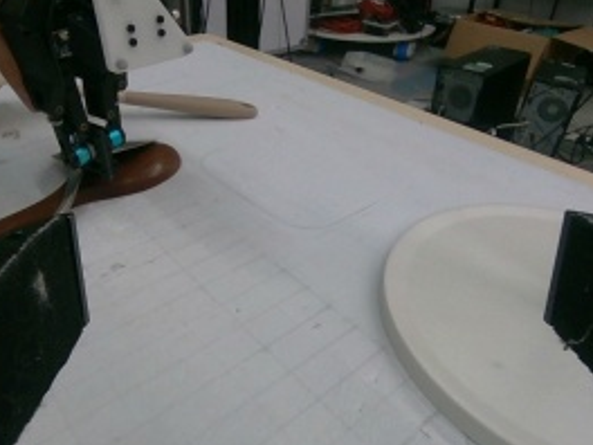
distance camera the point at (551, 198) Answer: The camera is 38.9 cm from the point at (551, 198).
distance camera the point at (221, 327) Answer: The camera is 26.0 cm from the point at (221, 327).
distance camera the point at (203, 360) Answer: The camera is 24.1 cm from the point at (203, 360).
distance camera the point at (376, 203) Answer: The camera is 37.0 cm from the point at (376, 203).
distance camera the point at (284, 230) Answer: The camera is 33.5 cm from the point at (284, 230).
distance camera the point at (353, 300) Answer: The camera is 28.4 cm from the point at (353, 300).
